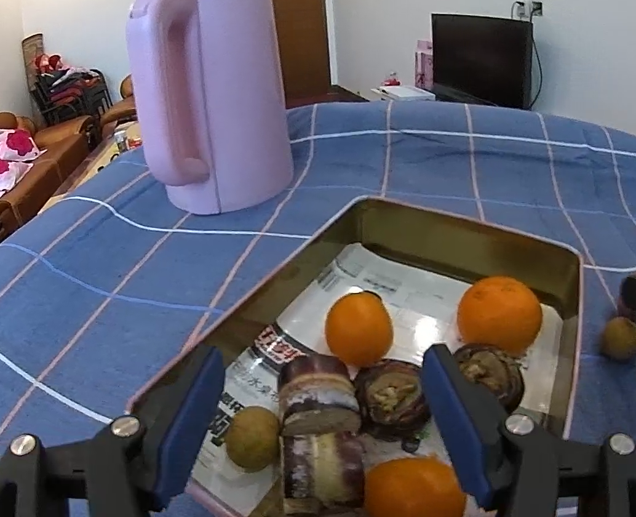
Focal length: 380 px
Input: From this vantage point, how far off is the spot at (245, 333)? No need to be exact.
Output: Maybe 18 centimeters.
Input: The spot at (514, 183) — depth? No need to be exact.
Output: Its depth is about 33 centimeters.
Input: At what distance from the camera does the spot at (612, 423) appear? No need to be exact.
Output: The spot at (612, 423) sits about 13 centimeters away.
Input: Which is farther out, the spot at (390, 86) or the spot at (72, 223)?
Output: The spot at (390, 86) sits farther back.
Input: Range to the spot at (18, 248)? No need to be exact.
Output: Approximately 26 centimeters.
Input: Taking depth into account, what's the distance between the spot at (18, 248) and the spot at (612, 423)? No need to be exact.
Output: Looks like 44 centimeters.
